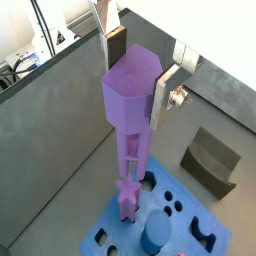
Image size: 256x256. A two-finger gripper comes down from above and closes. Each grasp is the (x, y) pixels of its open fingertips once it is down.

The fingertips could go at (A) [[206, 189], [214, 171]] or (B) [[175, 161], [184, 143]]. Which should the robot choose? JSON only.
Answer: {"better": "A", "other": "off_balance"}

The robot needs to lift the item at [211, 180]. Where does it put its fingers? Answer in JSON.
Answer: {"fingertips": [[199, 186], [207, 166]]}

